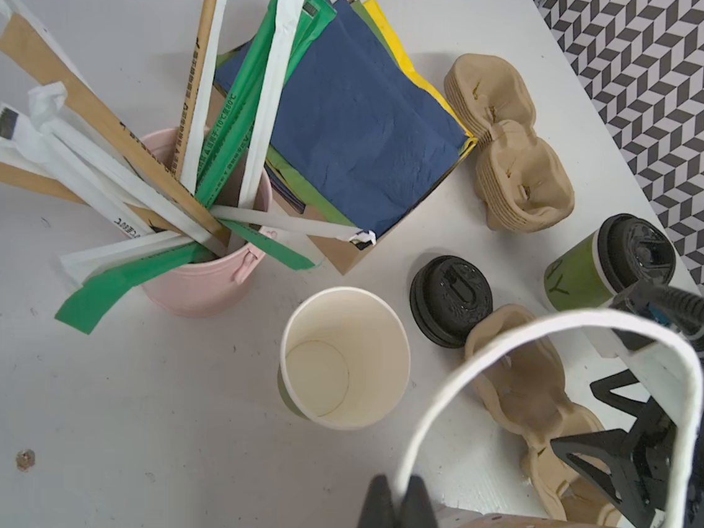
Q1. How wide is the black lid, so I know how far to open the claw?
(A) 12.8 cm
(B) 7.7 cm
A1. B

